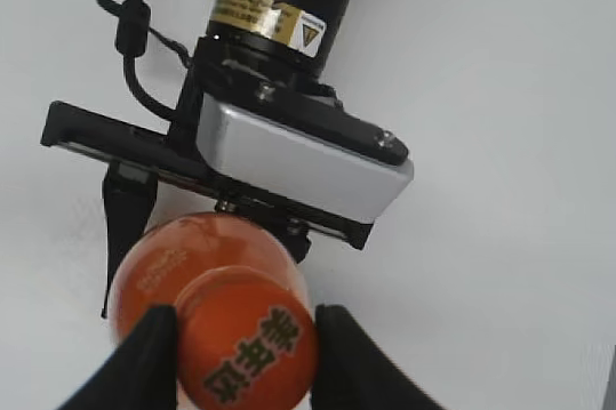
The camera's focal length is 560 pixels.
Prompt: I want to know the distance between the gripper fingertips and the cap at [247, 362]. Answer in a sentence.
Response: The distance separating the cap at [247, 362] from the fingertips is 1.5 cm.

